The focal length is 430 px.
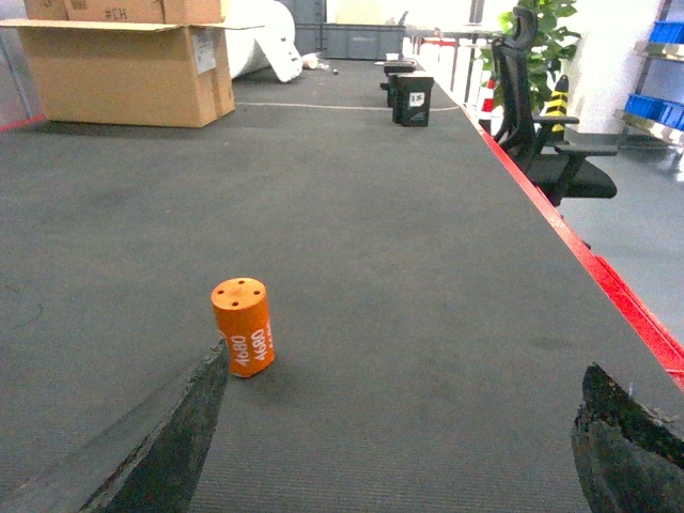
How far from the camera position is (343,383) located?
1.257 ft

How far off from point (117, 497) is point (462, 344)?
0.40 meters

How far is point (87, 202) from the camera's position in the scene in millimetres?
728

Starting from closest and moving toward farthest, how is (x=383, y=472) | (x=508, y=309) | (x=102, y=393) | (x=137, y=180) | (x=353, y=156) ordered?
(x=383, y=472) → (x=102, y=393) → (x=508, y=309) → (x=137, y=180) → (x=353, y=156)

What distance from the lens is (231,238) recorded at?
2.031 feet

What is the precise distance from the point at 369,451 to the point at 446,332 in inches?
6.48

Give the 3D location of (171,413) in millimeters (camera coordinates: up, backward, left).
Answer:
(-27, -78, 32)

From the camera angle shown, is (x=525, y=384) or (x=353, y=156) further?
(x=353, y=156)

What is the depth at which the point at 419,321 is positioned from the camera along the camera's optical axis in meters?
0.46

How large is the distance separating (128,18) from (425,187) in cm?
86.8

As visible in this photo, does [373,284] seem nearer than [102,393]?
No

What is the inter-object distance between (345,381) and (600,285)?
0.36 meters

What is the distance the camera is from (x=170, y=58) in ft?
3.50

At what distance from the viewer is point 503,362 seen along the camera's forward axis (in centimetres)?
41.1

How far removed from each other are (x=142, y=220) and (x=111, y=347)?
30.7 centimetres

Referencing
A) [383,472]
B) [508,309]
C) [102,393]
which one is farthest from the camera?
[508,309]

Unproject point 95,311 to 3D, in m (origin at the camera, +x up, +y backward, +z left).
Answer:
(-0.049, -0.465, 0.277)

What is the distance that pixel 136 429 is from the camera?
73 millimetres

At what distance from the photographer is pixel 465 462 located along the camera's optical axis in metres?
0.32

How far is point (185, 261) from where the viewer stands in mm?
563

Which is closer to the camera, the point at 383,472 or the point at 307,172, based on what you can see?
the point at 383,472

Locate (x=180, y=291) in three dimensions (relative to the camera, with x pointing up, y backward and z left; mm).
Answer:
(-29, -501, 199)

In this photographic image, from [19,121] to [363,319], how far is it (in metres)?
1.30
